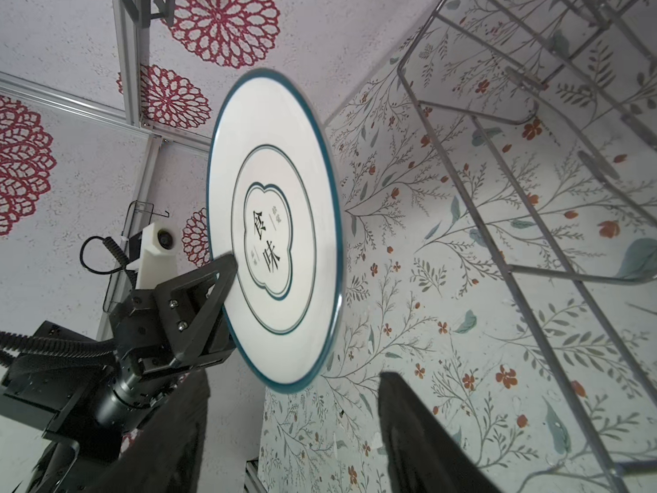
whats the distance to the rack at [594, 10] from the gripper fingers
13.8 inches.
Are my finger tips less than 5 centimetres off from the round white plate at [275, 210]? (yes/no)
No.
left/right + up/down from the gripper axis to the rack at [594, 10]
Right by 9.7 inches; up by 4.7 inches.
